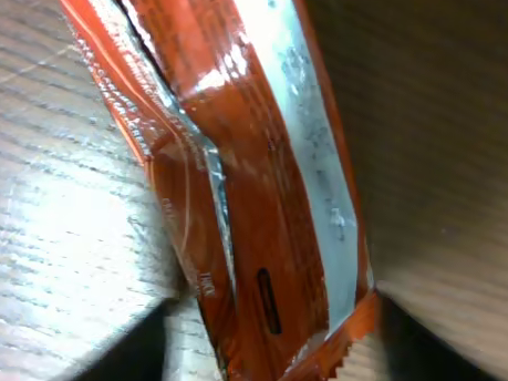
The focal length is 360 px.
- whats the distance to the crinkled red snack bag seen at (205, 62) from the gripper fingers
(in inches)
- 3 inches.
